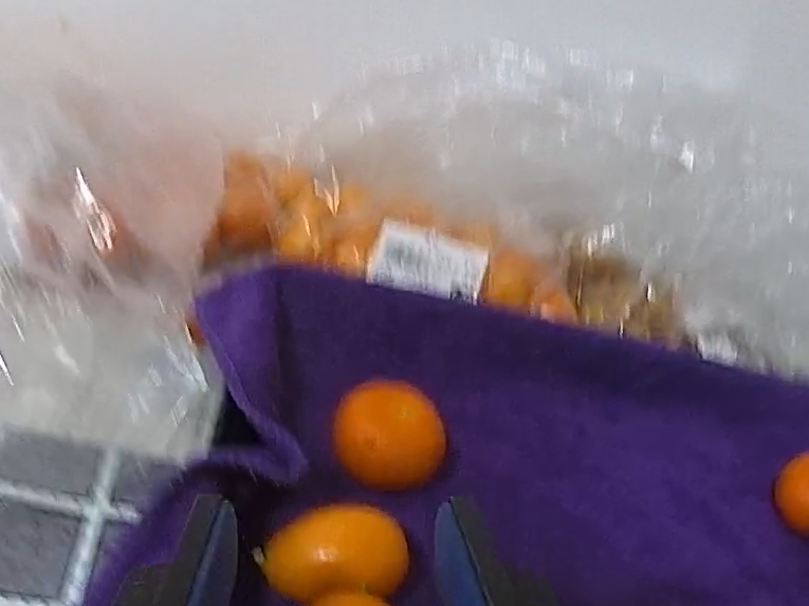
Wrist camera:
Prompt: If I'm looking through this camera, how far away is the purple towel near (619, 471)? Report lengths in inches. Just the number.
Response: 10.4

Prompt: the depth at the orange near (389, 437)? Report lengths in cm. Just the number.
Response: 22.0

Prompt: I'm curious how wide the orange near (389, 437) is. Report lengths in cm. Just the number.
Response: 4.0

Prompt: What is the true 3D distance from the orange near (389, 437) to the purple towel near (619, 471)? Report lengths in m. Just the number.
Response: 0.119

